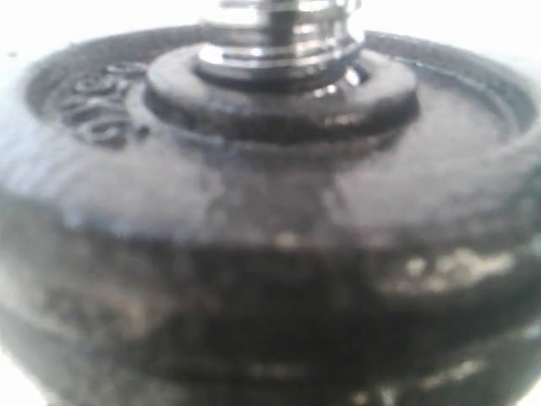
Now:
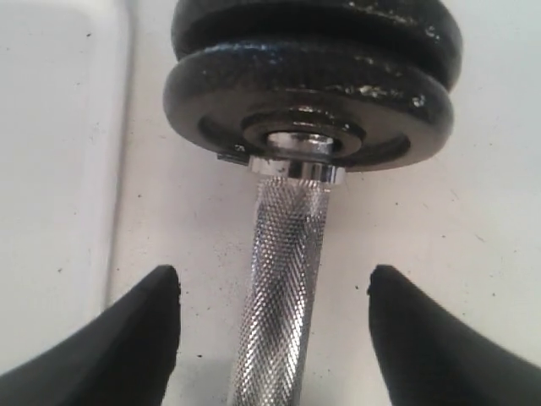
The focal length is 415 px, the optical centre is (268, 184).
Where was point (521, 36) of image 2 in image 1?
out of view
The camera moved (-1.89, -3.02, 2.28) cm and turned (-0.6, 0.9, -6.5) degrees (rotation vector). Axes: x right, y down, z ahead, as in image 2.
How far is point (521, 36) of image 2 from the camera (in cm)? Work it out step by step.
Match in image 1: out of view, so can't triangulate
Estimated depth ≈ 17.6 cm
